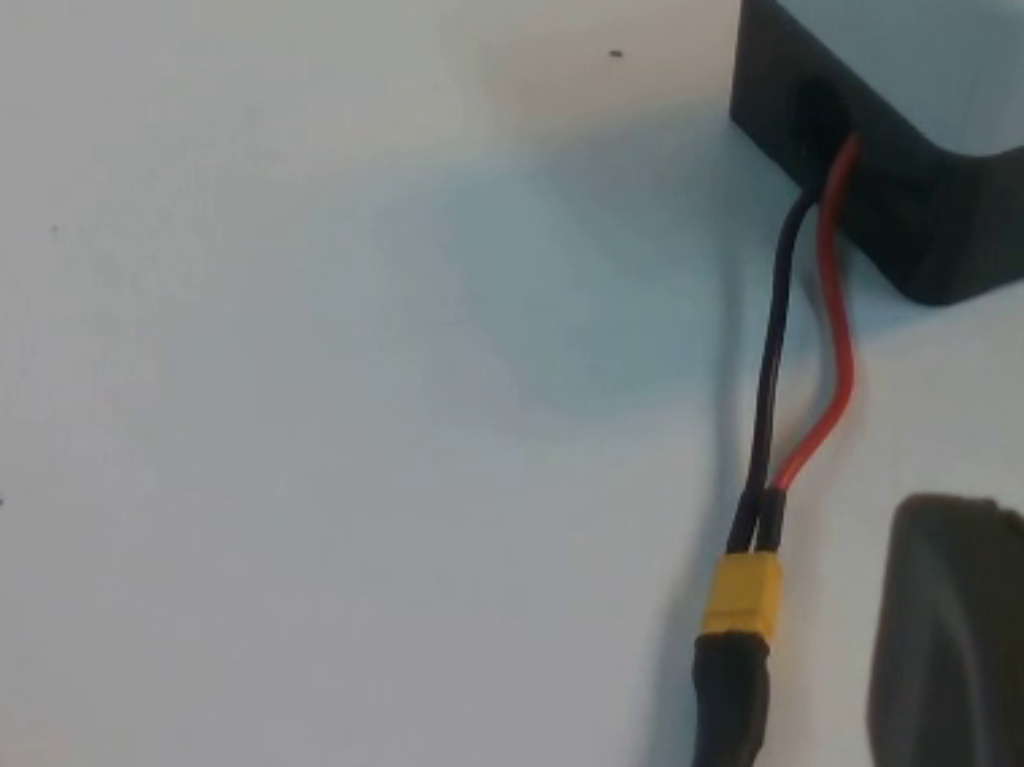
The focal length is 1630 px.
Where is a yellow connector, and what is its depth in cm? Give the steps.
Pixel: (744, 603)
Opposite edges: (712, 589), (779, 600)
Apparent size = √((779 - 712)² + (600 - 589)²) = 68 px
True size ≈ 1.0 cm
Depth = focal length · true size / apparent size = 1630 · 1.0 / 68 = 24.0 cm
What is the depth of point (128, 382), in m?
0.30
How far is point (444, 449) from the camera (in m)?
0.29
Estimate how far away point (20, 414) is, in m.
0.30
